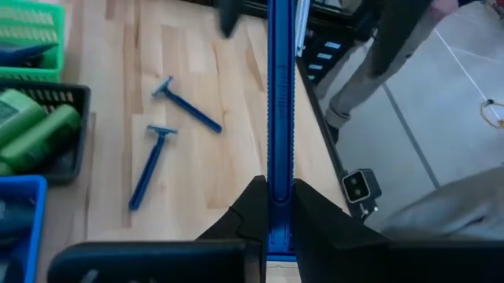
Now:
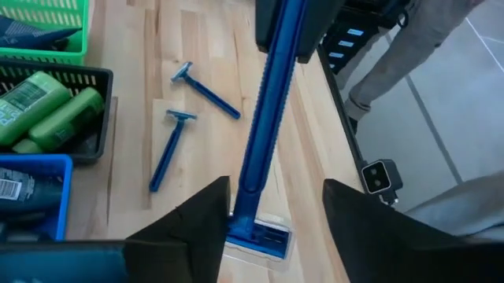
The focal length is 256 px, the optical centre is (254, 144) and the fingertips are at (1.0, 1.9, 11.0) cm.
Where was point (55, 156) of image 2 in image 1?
[27, 178]
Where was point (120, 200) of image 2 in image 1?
[99, 219]
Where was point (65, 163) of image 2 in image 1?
[39, 184]
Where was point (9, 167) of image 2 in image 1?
out of view
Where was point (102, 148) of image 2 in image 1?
[79, 167]
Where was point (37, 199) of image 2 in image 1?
[7, 223]
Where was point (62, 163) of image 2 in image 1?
[35, 184]
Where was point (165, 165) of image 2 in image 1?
[146, 181]
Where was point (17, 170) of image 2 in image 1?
out of view
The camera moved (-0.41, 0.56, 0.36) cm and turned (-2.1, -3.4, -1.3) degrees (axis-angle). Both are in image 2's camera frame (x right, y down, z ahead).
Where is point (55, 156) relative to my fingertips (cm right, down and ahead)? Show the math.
In image 1: (27, 178)
Lens distortion: small
Without the rotation = (27, 178) rotated by (2.1, 3.4, 1.3) degrees = (53, 162)
Disparity in y = 162 - 156 = 6 px, too small to triangulate
Estimated depth: about 23.5 cm
Right of the camera: about -18.5 cm
Down from the camera: about 1.2 cm
Offset = (right, down, depth) - fingertips = (-18.5, 1.2, 23.5) - (1.0, 1.9, 11.0) = (-19.5, -0.7, 12.5) cm
Would closing now pinch that exact spot? no
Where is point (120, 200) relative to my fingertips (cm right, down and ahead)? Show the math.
In image 1: (99, 219)
Lens distortion: small
Without the rotation = (99, 219) rotated by (2.1, 3.4, 1.3) degrees = (119, 203)
Disparity in y = 203 - 200 = 3 px, too small to triangulate
Estimated depth: about 28.9 cm
Right of the camera = (x - centre x) * depth / focal length = (120 - 254) * 28.9 / 256 = -15.1 cm
Down from the camera = (y - centre y) * depth / focal length = (200 - 144) * 28.9 / 256 = 6.3 cm
Offset = (right, down, depth) - fingertips = (-15.1, 6.3, 28.9) - (1.0, 1.9, 11.0) = (-16.1, 4.4, 17.9) cm
Would closing now pinch that exact spot? no
